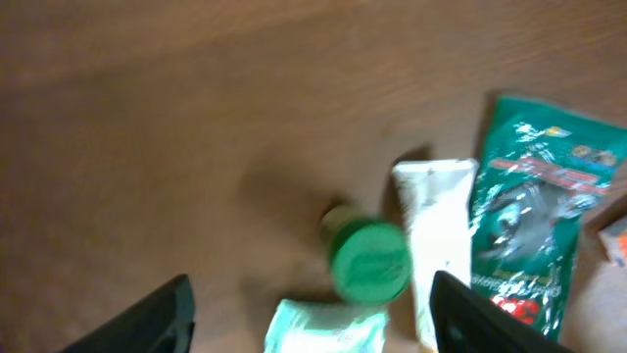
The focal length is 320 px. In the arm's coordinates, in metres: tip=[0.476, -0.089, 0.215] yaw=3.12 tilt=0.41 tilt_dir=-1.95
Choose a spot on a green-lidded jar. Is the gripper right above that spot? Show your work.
Green-lidded jar: at (366, 243)
Going straight down, the gripper lands at: (280, 193)
Offset right in the image ≈ 0.063 m
Offset up in the image ≈ -0.029 m
Image right, in the arm's axes = (cos(yaw), sin(yaw)) = (cos(3.12), sin(3.12)) = (-1.000, 0.022)
Image up, in the arm's axes = (-sin(yaw), cos(yaw)) = (-0.022, -1.000)
Move = offset right · image right + offset up · image up = 0.063 · (-1.000, 0.022) + (-0.029) · (-0.022, -1.000) = (-0.062, 0.030) m
Target = tip + move = (0.476, -0.089) + (-0.062, 0.030) = (0.414, -0.059) m
Distance to move = √((-0.062)² + 0.030²) = 0.069 m
Lined up (within 0.02 m)? 0.069 ≥ 0.02, so no
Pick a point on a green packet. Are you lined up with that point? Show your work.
Green packet: at (314, 327)
Going straight down, the gripper lands at: (280, 193)
Offset right in the image ≈ 0.031 m
Offset up in the image ≈ -0.122 m
Image right, in the arm's axes = (cos(yaw), sin(yaw)) = (cos(3.12), sin(3.12)) = (-1.000, 0.022)
Image up, in the arm's axes = (-sin(yaw), cos(yaw)) = (-0.022, -1.000)
Move = offset right · image right + offset up · image up = 0.031 · (-1.000, 0.022) + (-0.122) · (-0.022, -1.000) = (-0.028, 0.123) m
Target = tip + move = (0.476, -0.089) + (-0.028, 0.123) = (0.448, 0.034) m
Distance to move = √((-0.028)² + 0.123²) = 0.126 m
Lined up (within 0.02 m)? 0.126 ≥ 0.02, so no
